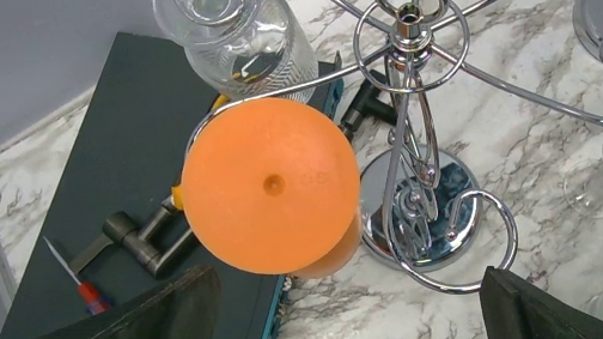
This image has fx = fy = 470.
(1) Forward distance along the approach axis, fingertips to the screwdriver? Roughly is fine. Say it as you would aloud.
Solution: seven inches
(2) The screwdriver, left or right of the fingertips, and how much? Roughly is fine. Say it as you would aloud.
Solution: left eleven inches
